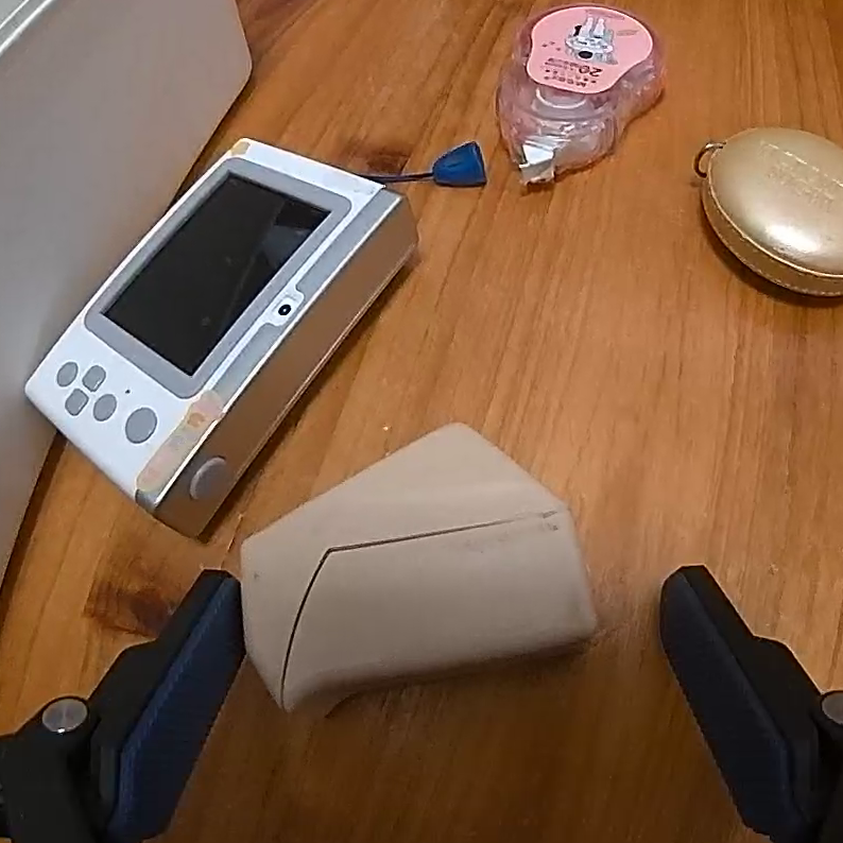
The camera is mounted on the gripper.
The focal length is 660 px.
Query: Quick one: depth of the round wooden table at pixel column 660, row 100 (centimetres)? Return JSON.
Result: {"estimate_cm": 18.9}
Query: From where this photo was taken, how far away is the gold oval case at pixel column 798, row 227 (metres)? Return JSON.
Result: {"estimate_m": 0.143}
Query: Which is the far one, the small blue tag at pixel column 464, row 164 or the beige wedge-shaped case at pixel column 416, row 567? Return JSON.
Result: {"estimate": "small blue tag"}
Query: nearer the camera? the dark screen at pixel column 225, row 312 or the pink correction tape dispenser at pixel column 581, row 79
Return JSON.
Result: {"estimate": "dark screen"}
